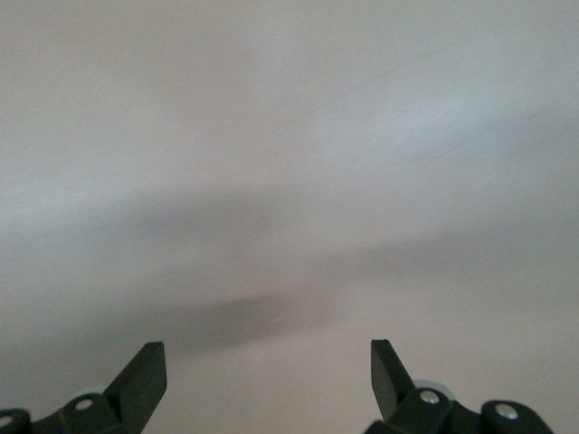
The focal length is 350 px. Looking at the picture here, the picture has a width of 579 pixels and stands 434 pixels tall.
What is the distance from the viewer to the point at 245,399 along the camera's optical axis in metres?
0.285

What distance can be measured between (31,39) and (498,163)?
0.356m

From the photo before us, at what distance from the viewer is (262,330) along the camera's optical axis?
0.912 ft

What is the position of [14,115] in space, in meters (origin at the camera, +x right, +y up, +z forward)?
(-0.206, 0.077, 0.258)

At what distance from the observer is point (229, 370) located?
282mm

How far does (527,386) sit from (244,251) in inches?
10.08

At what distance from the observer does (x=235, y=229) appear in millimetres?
269

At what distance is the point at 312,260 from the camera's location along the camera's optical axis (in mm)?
272

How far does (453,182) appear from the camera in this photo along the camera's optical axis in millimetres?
265

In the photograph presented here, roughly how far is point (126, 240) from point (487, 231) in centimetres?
27.9

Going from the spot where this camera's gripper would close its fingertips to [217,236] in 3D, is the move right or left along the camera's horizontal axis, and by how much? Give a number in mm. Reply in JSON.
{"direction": "left", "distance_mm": 46}

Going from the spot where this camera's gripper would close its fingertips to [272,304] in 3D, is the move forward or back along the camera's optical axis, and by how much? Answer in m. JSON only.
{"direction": "forward", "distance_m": 0.112}

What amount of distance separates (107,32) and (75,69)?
36mm

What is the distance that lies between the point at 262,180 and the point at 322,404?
0.189m

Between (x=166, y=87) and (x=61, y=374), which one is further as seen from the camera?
(x=61, y=374)

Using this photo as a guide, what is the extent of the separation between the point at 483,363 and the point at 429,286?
0.264 ft

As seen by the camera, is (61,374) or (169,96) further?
(61,374)

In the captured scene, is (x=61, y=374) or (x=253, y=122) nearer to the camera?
(x=253, y=122)

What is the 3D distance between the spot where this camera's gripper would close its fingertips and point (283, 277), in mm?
110

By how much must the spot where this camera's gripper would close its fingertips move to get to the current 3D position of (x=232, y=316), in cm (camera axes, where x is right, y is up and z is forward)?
(-3.6, -1.8, 11.2)

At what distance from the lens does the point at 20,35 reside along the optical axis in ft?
0.823

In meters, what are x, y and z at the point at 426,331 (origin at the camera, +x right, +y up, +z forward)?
(0.108, -0.090, 0.279)

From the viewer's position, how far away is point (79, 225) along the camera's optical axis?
0.878ft

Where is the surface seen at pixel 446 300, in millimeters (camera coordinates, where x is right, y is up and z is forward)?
(122, -65, 276)

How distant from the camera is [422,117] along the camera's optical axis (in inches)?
10.20
